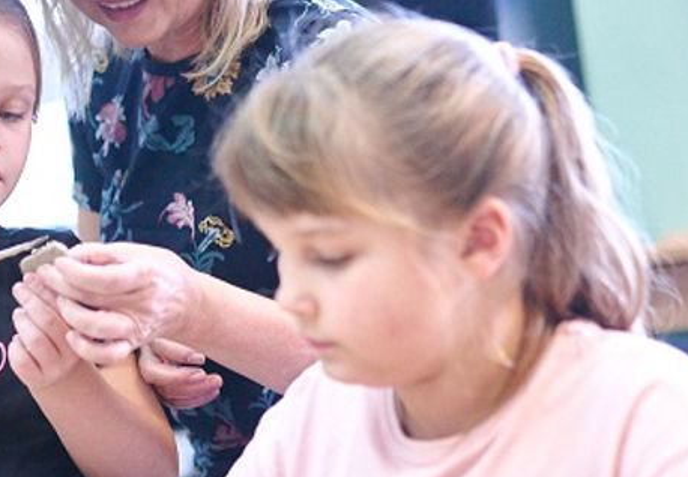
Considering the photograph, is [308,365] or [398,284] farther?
[308,365]

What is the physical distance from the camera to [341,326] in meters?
1.07

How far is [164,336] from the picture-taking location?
1528 mm

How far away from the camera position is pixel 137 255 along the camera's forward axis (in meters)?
1.40

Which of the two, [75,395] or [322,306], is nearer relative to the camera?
[322,306]

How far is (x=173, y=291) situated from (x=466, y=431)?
371 mm

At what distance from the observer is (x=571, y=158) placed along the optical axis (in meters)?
1.18

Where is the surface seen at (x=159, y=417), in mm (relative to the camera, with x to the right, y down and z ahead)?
(-177, 173, 1632)

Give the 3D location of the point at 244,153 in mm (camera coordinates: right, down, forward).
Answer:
(-65, -55, 1103)

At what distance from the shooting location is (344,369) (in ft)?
3.57

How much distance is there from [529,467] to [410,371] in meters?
0.10

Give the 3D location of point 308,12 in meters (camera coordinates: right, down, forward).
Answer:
(-0.04, -0.22, 1.70)

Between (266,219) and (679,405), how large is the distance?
0.92 feet

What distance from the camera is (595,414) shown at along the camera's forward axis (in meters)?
1.08

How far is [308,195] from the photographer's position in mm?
1071

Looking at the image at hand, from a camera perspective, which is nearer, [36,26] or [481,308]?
[481,308]

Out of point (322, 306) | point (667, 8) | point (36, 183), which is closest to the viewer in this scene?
point (322, 306)

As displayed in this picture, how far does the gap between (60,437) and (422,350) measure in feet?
2.00

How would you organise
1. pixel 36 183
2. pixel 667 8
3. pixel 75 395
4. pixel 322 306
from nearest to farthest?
pixel 322 306, pixel 75 395, pixel 667 8, pixel 36 183

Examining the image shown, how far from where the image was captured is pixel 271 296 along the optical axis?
5.85 feet

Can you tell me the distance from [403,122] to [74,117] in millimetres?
966

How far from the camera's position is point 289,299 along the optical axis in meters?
1.08

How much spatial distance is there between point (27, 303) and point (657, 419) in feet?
1.95
